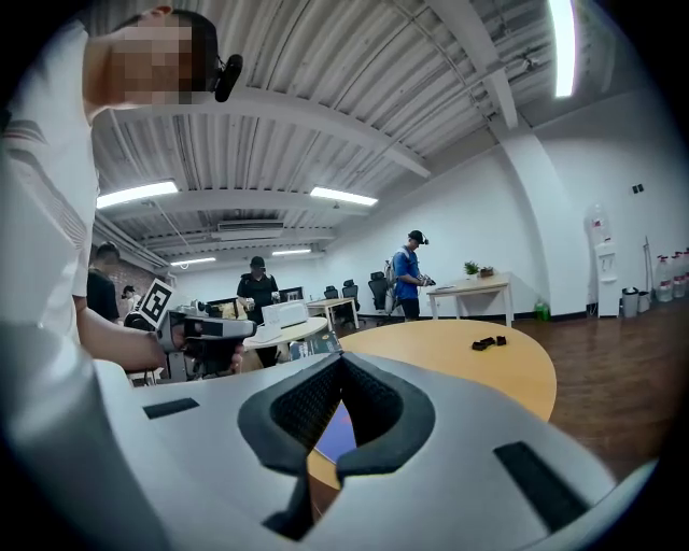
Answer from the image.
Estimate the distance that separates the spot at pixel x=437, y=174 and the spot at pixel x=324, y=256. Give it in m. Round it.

4.4 meters.

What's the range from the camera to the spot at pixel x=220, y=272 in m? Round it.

4.5 meters.

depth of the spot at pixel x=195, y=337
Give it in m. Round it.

0.2 meters.

